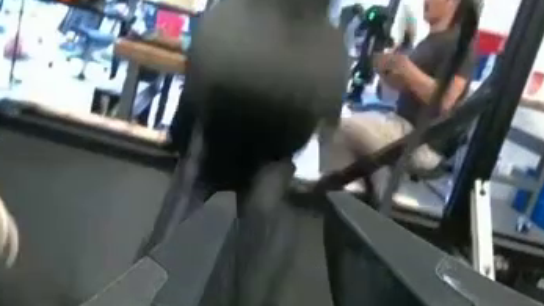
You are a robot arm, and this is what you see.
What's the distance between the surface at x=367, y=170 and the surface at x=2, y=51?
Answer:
Just about 3.819 meters.
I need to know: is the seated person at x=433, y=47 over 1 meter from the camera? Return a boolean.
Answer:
true
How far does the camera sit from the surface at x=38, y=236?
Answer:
Its depth is about 0.500 meters.
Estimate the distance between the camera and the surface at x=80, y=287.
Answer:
I'd estimate 0.442 meters.
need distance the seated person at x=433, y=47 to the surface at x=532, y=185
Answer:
Estimated: 1.924 meters.
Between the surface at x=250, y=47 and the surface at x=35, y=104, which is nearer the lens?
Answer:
I'd say the surface at x=250, y=47.
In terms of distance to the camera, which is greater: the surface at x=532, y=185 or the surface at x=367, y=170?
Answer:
It's the surface at x=532, y=185.
